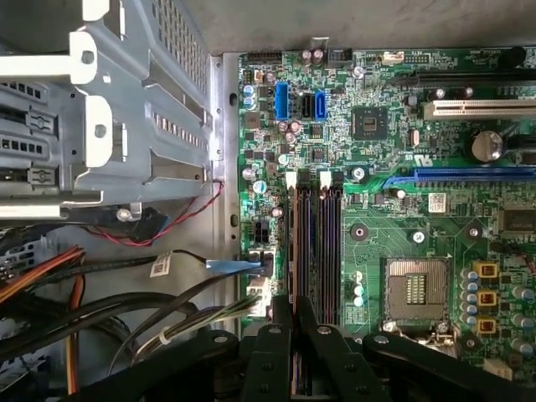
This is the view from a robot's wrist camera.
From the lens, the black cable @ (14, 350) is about 15.1 centimetres away.
